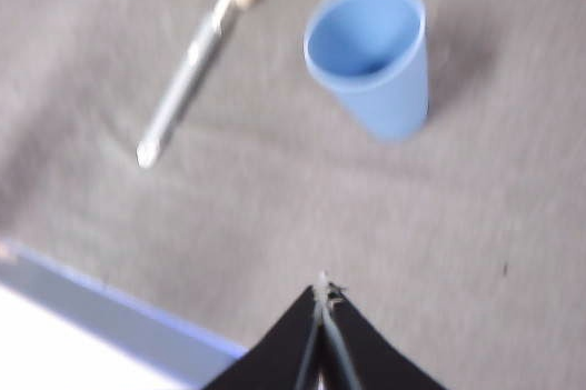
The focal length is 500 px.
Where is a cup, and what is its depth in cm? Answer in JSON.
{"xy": [364, 41], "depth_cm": 38.7}
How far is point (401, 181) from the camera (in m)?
0.40
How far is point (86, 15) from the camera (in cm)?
60.4
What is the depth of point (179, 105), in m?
0.50
